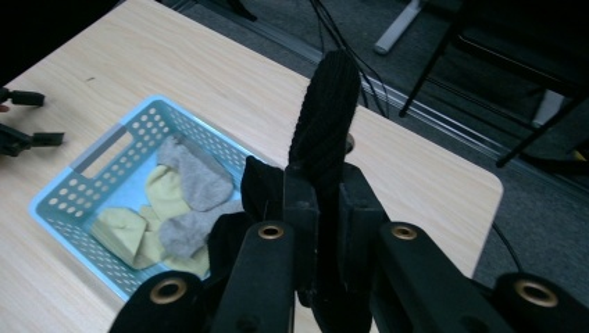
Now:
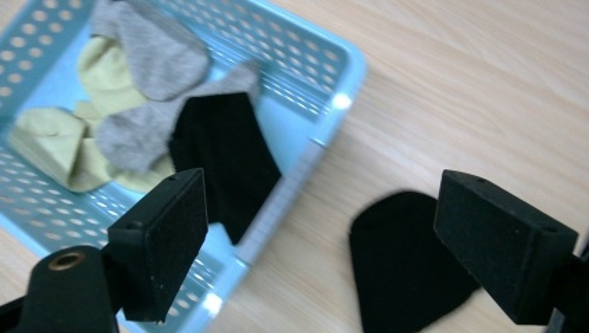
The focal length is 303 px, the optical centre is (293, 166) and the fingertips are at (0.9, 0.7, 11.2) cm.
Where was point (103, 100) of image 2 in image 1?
[160, 206]
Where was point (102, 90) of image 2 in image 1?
[159, 199]
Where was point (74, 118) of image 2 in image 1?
[139, 217]
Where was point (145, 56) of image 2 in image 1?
[193, 181]
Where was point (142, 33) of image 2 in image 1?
[192, 166]
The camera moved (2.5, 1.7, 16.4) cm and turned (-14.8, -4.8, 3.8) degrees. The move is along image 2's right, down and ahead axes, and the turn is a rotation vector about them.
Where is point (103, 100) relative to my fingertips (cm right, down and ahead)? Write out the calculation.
Same point in image 1: (160, 206)
Lens distortion: small
Corrected for the turn = (160, 206) rotated by (14.8, 4.8, -3.8) degrees = (190, 135)
Disparity in x = 190 - 103 = 87 px
Pixels from centre = 190 - 293 = -103 px
Depth = (focal length * move right - pixels from centre * move ahead) / disparity = (303 * 2.5 - (-103) * 16.4) / 87 = (757.5 - (-1689.2)) / 87 = 2446.7 / 87 = 28.1 cm
Right of the camera ≈ -17.8 cm
Down from the camera ≈ -6.2 cm
Offset = (right, down, depth) - fingertips = (-17.8, -6.2, 28.1) - (0.9, 0.7, 11.2) = (-18.7, -6.9, 16.9) cm
Between the fingers? no
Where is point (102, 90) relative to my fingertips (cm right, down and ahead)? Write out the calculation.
Same point in image 1: (159, 199)
Lens distortion: small
Corrected for the turn = (159, 199) rotated by (14.8, 4.8, -3.8) degrees = (188, 128)
Disparity in x = 188 - 102 = 86 px
Pixels from centre = 188 - 293 = -105 px
Depth = (focal length * move right - pixels from centre * move ahead) / disparity = (303 * 2.5 - (-105) * 16.4) / 86 = (757.5 - (-1722)) / 86 = 2479.5 / 86 = 28.8 cm
Right of the camera ≈ -18.4 cm
Down from the camera ≈ -7.3 cm
Offset = (right, down, depth) - fingertips = (-18.4, -7.3, 28.8) - (0.9, 0.7, 11.2) = (-19.3, -8.0, 17.6) cm
Between the fingers? no
